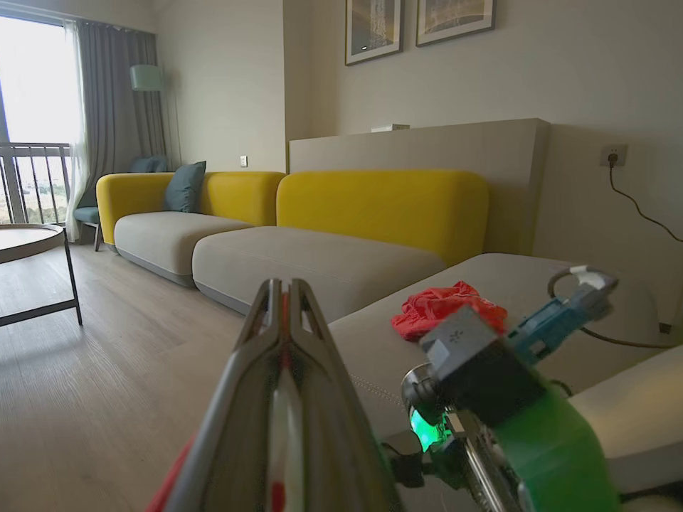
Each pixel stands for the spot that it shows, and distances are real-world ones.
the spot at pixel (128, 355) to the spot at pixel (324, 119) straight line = 6 ft.
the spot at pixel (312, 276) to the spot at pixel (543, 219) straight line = 4 ft.
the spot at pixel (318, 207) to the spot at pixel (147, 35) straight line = 9 ft.
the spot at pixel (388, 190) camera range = 5 ft.
